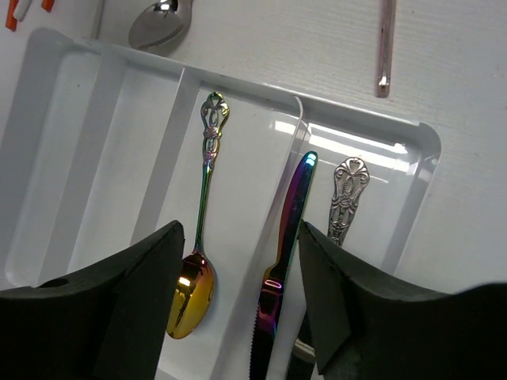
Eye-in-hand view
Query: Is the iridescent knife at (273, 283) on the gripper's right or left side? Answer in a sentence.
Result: I'd say right.
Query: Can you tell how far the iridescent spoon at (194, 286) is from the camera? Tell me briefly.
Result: 24.5 cm.
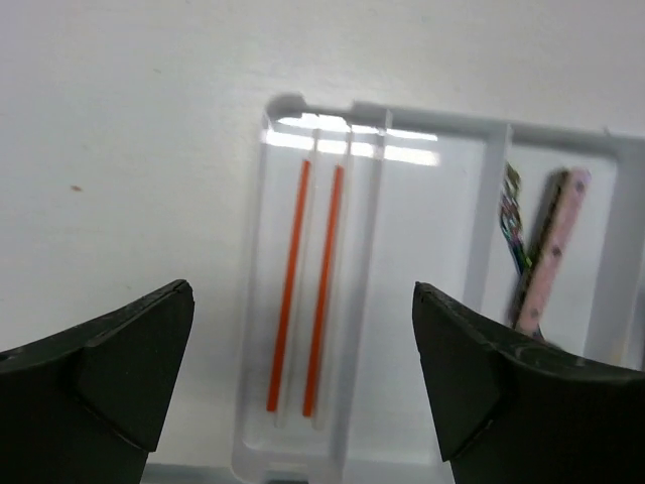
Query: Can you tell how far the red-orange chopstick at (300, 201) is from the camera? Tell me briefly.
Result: 28.5 cm.
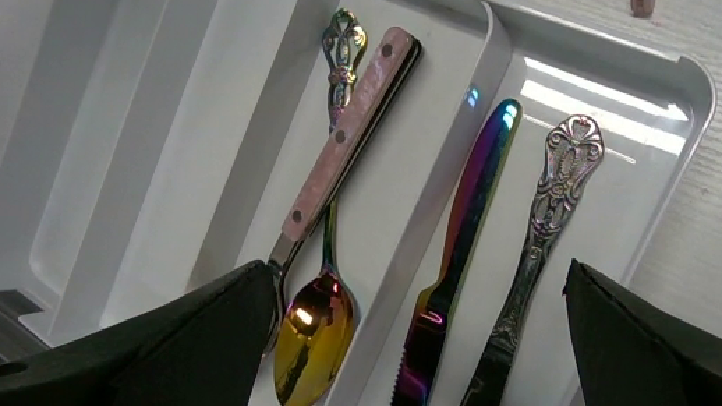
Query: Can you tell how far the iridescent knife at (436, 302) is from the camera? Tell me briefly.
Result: 27.0 cm.
